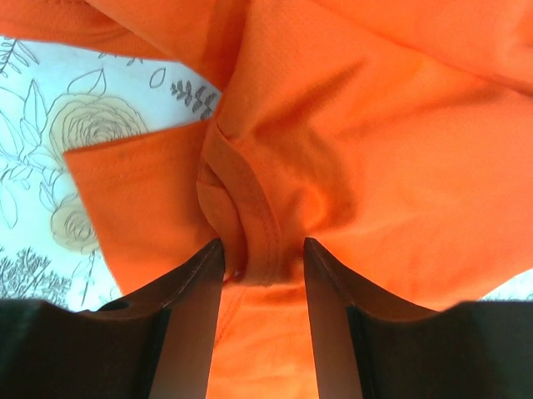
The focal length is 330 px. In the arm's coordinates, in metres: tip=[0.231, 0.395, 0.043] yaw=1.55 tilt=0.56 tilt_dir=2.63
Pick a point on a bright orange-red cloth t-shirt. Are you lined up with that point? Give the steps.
Bright orange-red cloth t-shirt: at (369, 132)
Going straight down, the gripper lands at: (263, 245)
Error right in the picture ≈ 0.040 m
Error up in the picture ≈ 0.051 m
Picture right, in the arm's axes = (cos(yaw), sin(yaw)) = (cos(1.55), sin(1.55)) = (0.021, 1.000)
Picture up, in the arm's axes = (-sin(yaw), cos(yaw)) = (-1.000, 0.021)
Move = error right × picture right + error up × picture up = 0.040 × (0.021, 1.000) + 0.051 × (-1.000, 0.021) = (-0.050, 0.041) m
Goal = tip + move = (0.231, 0.395) + (-0.050, 0.041) = (0.181, 0.436) m
Length of the move = √((-0.050)² + 0.041²) = 0.065 m
Lined up (within 0.02 m)? 0.065 ≥ 0.02, so no
